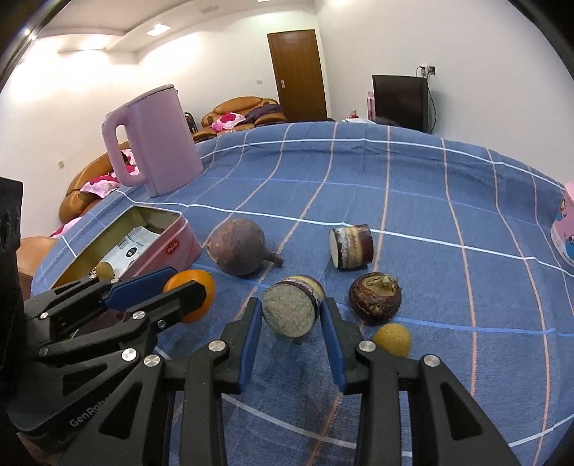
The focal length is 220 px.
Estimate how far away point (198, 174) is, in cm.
42.3
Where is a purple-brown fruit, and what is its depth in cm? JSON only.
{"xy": [238, 248], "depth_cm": 16.5}
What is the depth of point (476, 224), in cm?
18.9
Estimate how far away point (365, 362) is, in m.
0.07
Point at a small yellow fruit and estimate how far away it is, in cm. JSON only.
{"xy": [391, 337], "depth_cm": 10.9}
